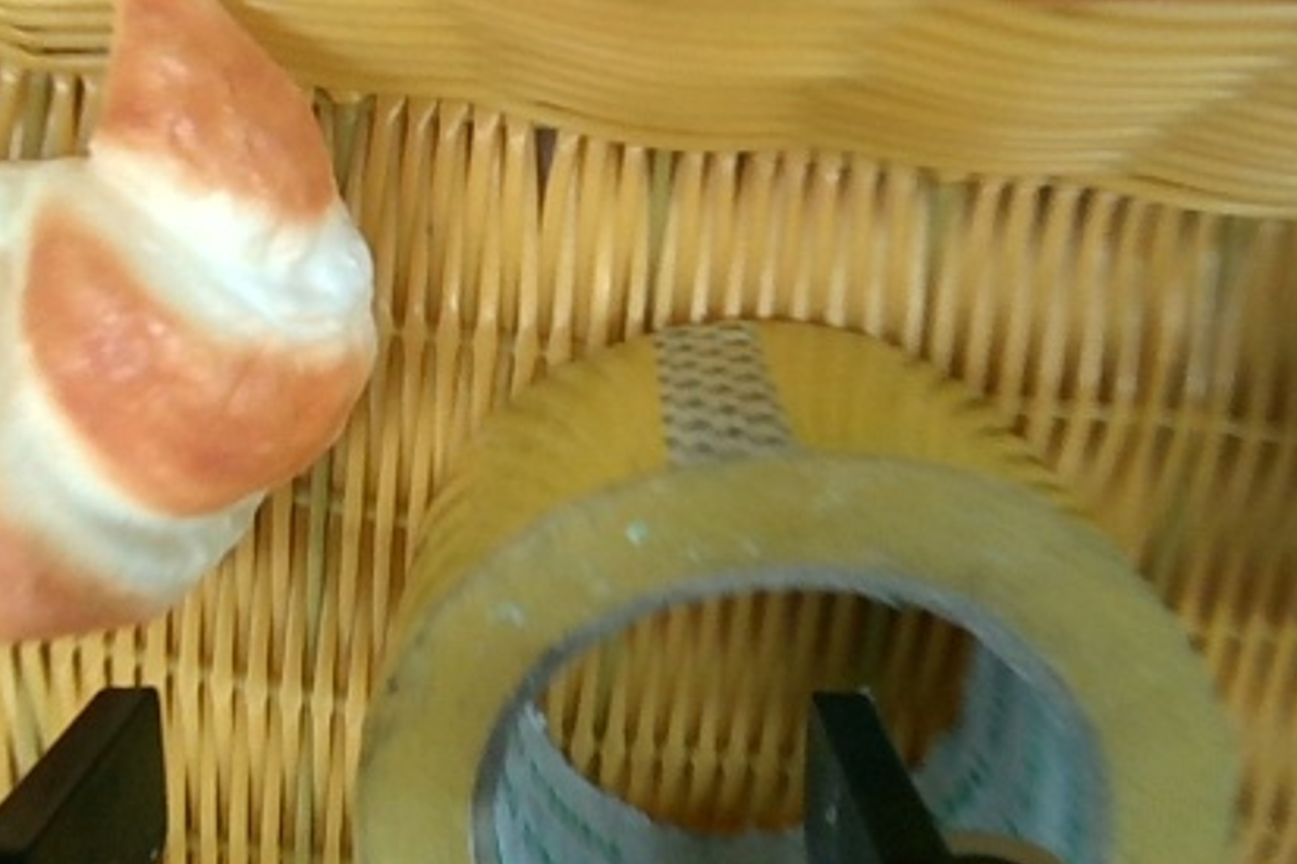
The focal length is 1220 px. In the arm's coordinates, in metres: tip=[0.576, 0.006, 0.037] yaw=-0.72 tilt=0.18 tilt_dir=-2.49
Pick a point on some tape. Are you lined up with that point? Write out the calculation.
Tape: pixel (742, 457)
Spot straight below the gripper: (483, 775)
Offset right in the picture ≈ 0.032 m
Offset up in the picture ≈ 0.051 m
Picture right, in the arm's axes = (cos(yaw), sin(yaw)) = (cos(-0.72), sin(-0.72)) = (0.752, -0.659)
Picture up, in the arm's axes = (-sin(yaw), cos(yaw)) = (0.659, 0.752)
Move = offset right × picture right + offset up × picture up = 0.032 × (0.752, -0.659) + 0.051 × (0.659, 0.752) = (0.058, 0.017) m
Goal = tip + move = (0.576, 0.006) + (0.058, 0.017) = (0.634, 0.023) m
Distance to move = √(0.058² + 0.017²) = 0.060 m
Lined up (within 0.02 m)? 0.060 ≥ 0.02, so no
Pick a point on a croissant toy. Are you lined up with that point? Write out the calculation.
Croissant toy: pixel (29, 381)
Spot straight below the gripper: (483, 775)
Offset right in the picture ≈ -0.051 m
Offset up in the picture ≈ 0.059 m
Picture right, in the arm's axes = (cos(yaw), sin(yaw)) = (cos(-0.72), sin(-0.72)) = (0.752, -0.659)
Picture up, in the arm's axes = (-sin(yaw), cos(yaw)) = (0.659, 0.752)
Move = offset right × picture right + offset up × picture up = -0.051 × (0.752, -0.659) + 0.059 × (0.659, 0.752) = (0.001, 0.078) m
Goal = tip + move = (0.576, 0.006) + (0.001, 0.078) = (0.577, 0.084) m
Distance to move = √(0.001² + 0.078²) = 0.078 m
Lined up (within 0.02 m)? 0.078 ≥ 0.02, so no
